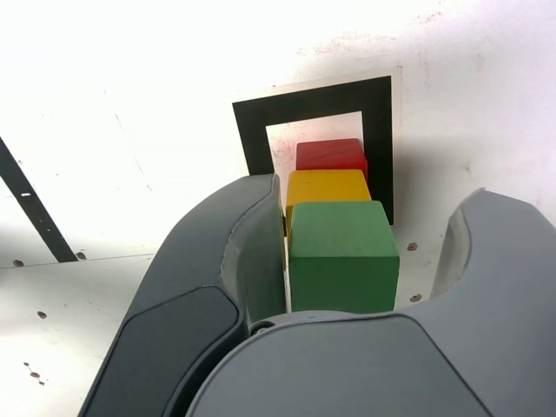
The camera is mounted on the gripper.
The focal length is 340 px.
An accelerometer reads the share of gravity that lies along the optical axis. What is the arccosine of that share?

31°

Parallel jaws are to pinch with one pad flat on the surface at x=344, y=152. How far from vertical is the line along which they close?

88°

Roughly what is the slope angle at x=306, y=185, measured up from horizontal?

89°

